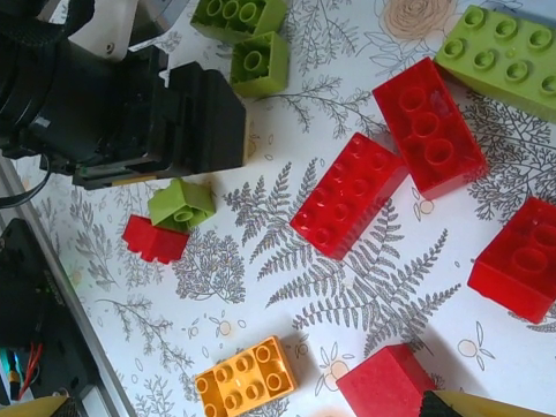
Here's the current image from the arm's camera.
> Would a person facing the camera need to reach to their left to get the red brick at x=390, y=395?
yes
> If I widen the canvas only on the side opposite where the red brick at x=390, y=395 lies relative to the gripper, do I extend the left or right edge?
left
